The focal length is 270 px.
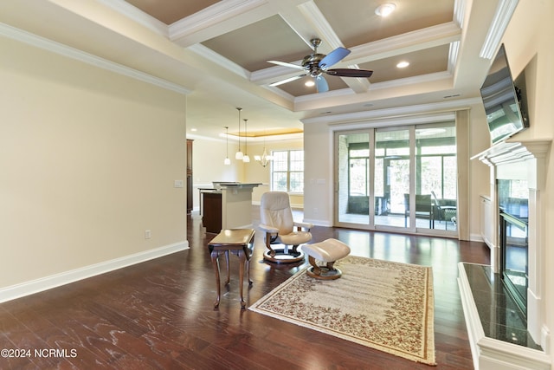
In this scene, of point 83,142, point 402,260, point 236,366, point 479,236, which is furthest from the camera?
point 479,236

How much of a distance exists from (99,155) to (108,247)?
4.00 ft

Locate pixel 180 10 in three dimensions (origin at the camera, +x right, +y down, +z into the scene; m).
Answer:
(-1.06, -1.91, 2.95)

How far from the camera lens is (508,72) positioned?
217 cm

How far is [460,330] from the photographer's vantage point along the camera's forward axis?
86.0 inches

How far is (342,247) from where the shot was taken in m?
3.31

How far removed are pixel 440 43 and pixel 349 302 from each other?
329cm

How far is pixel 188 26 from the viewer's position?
3119 mm

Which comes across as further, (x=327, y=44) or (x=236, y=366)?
(x=327, y=44)

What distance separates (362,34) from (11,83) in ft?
13.0

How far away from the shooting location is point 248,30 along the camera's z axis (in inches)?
131

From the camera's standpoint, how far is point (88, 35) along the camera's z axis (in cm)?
284

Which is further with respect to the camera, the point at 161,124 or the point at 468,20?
the point at 161,124

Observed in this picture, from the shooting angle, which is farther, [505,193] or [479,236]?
[479,236]

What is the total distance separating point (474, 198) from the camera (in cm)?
520

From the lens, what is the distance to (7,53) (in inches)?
107

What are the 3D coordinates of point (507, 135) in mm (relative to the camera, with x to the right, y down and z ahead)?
(2173, -465, 2527)

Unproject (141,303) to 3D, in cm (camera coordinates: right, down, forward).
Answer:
(-133, 117, 264)

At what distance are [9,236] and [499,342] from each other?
4.33m

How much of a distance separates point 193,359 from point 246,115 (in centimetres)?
565

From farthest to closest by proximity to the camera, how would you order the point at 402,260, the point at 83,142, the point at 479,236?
the point at 479,236 > the point at 402,260 > the point at 83,142

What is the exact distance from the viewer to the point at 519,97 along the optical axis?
7.41 feet

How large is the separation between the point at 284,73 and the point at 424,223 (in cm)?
430
